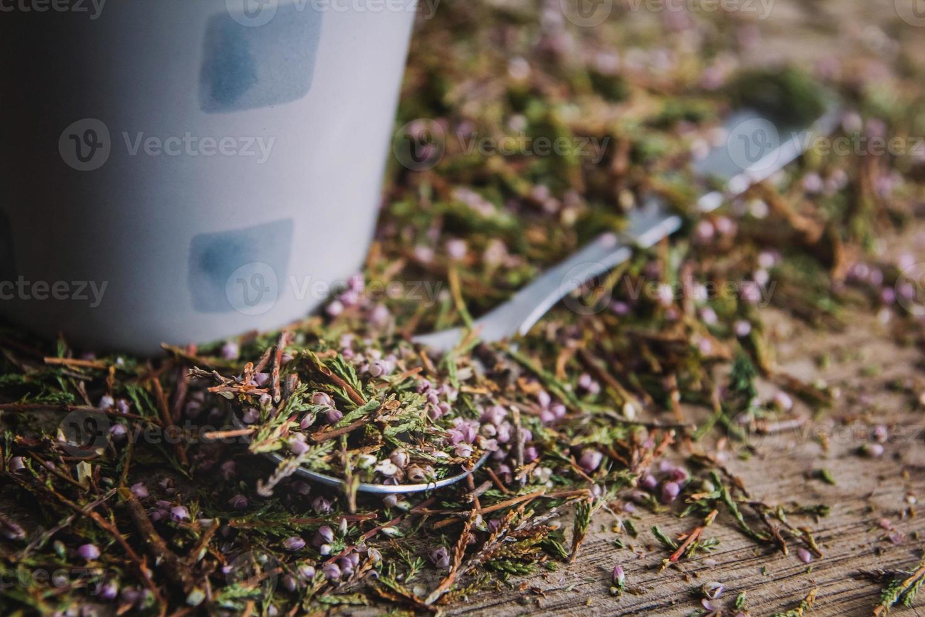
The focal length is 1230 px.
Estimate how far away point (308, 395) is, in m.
0.173
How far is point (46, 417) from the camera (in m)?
0.178
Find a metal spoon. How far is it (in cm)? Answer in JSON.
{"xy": [620, 248], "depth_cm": 21.8}
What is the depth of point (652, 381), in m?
0.201
